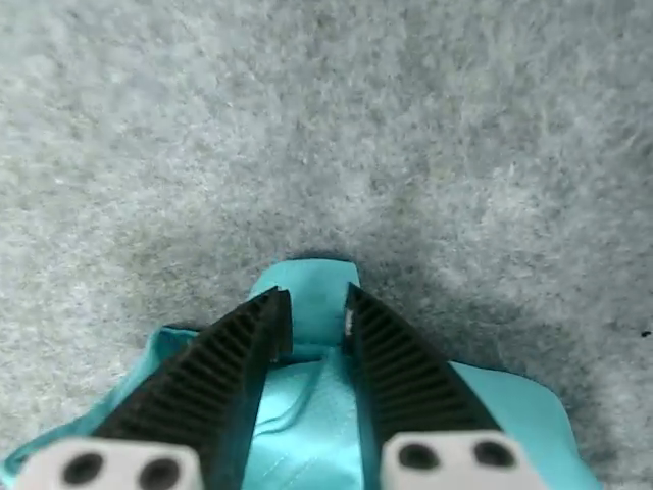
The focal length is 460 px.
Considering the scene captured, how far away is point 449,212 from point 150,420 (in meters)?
0.091

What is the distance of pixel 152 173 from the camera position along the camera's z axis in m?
0.131

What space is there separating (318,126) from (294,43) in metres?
0.021

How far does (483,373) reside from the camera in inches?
5.53

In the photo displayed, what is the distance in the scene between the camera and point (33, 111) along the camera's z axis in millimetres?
126

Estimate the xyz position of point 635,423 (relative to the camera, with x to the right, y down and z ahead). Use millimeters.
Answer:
(114, 67, 167)

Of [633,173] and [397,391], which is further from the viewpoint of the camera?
[633,173]

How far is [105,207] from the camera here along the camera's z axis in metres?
0.138

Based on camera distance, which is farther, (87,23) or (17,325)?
(17,325)

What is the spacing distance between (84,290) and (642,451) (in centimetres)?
21.1

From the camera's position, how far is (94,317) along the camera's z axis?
0.159 metres

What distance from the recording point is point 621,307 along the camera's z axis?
14.3 centimetres

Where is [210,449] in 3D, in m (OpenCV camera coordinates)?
(-0.019, 0.037, 0.081)

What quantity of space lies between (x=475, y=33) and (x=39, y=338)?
17.0 cm

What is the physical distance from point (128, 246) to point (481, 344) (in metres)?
0.118

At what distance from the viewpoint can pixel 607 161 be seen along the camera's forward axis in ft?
0.399

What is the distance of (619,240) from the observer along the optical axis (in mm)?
132

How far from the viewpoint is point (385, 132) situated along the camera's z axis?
0.398 feet

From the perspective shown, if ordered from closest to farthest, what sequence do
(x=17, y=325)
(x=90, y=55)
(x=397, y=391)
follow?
(x=397, y=391)
(x=90, y=55)
(x=17, y=325)

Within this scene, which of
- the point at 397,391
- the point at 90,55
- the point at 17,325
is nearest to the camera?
the point at 397,391

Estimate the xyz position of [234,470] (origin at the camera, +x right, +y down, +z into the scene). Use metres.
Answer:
(-0.017, 0.044, 0.089)

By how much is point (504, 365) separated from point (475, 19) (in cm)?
10.9

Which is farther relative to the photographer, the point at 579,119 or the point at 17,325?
the point at 17,325
